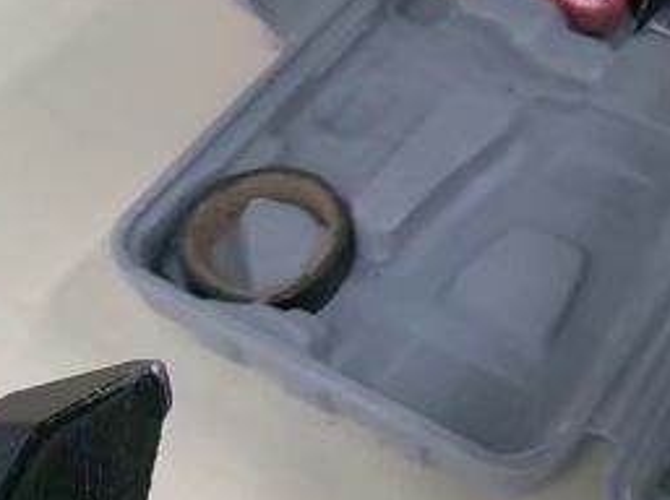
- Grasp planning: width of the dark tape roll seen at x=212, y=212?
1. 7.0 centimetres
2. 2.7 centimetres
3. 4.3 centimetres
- 3
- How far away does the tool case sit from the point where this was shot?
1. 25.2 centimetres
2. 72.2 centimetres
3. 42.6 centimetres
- 1
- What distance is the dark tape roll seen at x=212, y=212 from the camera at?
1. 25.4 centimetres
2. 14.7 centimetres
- 1
